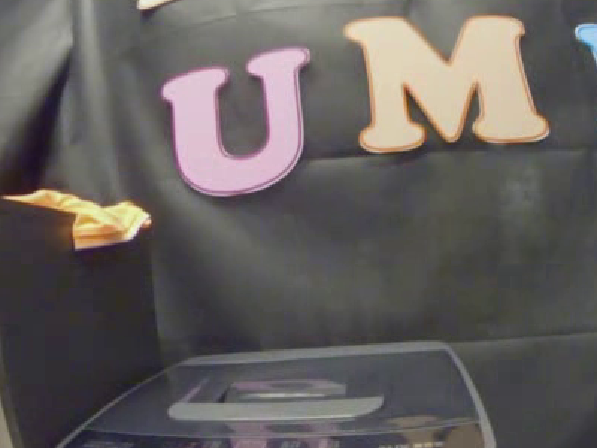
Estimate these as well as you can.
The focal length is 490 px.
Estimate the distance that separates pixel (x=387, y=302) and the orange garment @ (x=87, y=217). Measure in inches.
21.7
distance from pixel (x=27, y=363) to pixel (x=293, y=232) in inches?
22.4
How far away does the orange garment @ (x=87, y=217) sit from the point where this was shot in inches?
21.0
